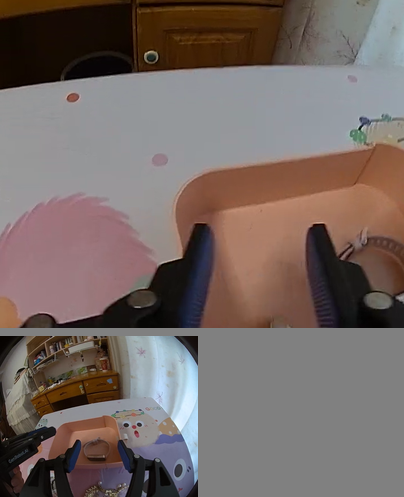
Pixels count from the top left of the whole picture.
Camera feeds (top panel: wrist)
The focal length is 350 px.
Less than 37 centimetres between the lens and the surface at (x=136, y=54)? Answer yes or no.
No
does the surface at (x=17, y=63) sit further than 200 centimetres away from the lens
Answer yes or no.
No
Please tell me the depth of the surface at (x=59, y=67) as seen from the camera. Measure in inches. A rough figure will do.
43 inches
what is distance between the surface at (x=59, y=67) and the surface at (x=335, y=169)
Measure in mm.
1085 millimetres
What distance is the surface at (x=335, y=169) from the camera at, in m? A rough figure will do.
0.23 metres
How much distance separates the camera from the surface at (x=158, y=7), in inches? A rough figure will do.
27 inches
